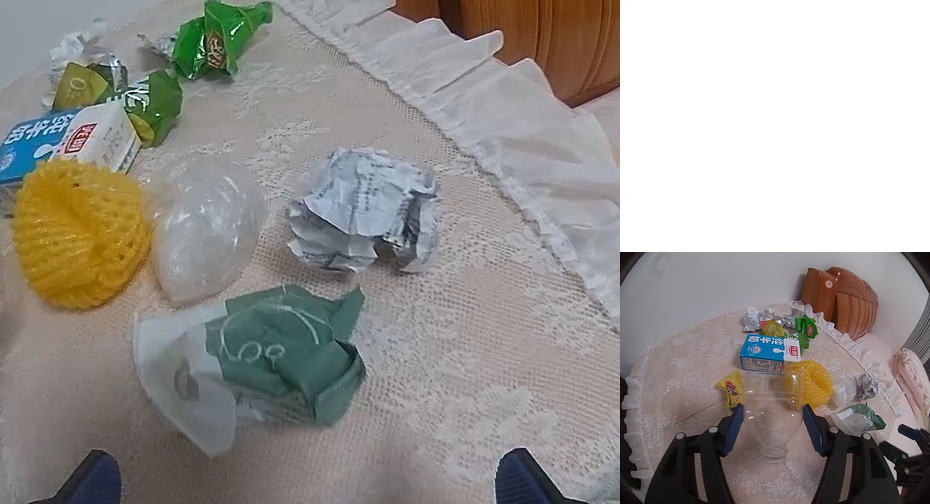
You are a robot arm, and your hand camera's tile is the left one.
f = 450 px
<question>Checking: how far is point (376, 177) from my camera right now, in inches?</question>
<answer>roughly 6.6 in</answer>
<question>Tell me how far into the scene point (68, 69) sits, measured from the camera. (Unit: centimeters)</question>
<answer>roughly 29.0 cm</answer>
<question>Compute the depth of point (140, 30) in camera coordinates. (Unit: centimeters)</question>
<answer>roughly 42.2 cm</answer>
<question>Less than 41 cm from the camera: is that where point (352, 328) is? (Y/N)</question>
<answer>Y</answer>
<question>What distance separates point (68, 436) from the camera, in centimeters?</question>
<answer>roughly 18.1 cm</answer>
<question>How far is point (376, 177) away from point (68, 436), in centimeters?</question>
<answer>roughly 18.0 cm</answer>
